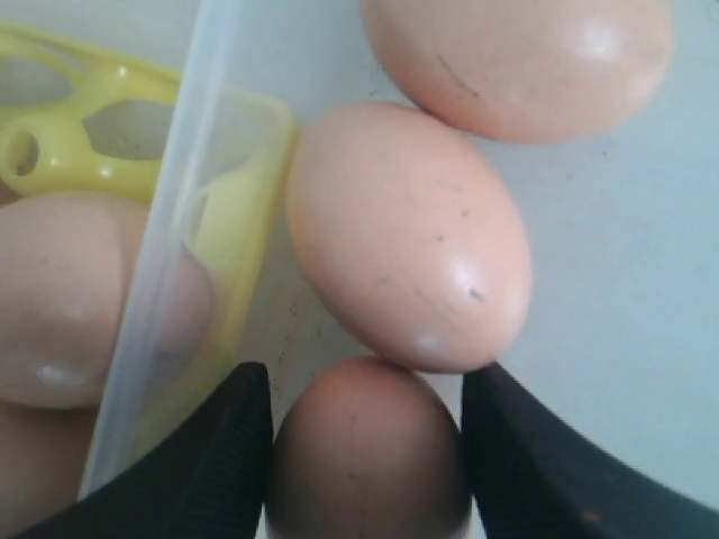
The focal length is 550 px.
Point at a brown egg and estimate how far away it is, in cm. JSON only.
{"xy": [367, 454], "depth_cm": 9.1}
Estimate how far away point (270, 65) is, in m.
0.148
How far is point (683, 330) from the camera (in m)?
0.119
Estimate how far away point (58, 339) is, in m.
0.091
